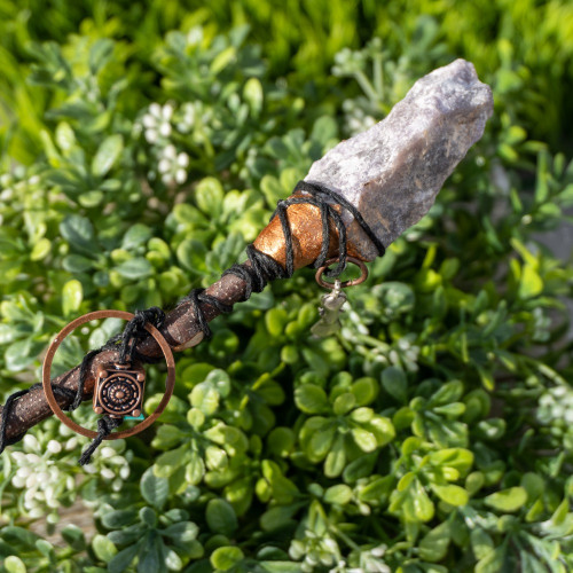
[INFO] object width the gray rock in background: 21 mm
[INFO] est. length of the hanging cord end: 13 mm
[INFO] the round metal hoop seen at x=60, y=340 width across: 29 mm
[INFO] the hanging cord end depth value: 205 mm
